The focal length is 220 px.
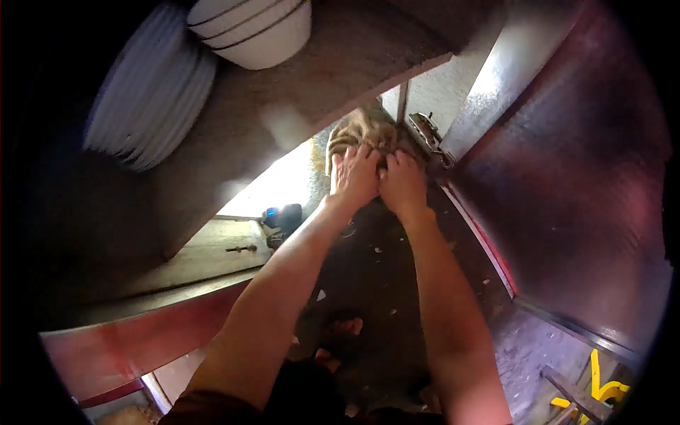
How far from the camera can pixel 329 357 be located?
48.4 centimetres

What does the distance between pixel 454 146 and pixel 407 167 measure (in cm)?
11.4

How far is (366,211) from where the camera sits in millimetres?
596

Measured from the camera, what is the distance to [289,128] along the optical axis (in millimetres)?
173

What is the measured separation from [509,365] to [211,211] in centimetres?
90.1

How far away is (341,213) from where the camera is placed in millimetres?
332

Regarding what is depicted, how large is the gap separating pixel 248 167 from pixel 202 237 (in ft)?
0.641

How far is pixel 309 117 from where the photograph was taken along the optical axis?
17.1cm

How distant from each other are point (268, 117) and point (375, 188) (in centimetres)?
25.1

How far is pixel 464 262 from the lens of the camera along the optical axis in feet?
1.753

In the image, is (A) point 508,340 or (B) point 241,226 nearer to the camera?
(B) point 241,226

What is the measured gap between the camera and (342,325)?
53.4cm

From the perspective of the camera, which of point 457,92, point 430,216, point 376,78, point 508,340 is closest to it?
point 376,78

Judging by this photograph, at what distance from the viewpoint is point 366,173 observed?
386mm

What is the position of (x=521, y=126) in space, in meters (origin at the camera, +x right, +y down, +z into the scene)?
(0.172, -0.083, 0.152)

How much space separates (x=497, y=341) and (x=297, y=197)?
0.745 meters

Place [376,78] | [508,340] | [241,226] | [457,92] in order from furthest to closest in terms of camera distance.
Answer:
[508,340]
[241,226]
[457,92]
[376,78]

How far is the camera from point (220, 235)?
32.4 cm

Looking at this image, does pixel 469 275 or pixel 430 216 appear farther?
pixel 469 275

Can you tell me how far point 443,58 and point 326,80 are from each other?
12.0 centimetres

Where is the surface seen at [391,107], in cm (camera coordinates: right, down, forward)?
(8.7, -20.7, 39.6)

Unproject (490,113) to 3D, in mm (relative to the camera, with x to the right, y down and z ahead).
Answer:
(145, -99, 171)

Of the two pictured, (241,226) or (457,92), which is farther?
(241,226)
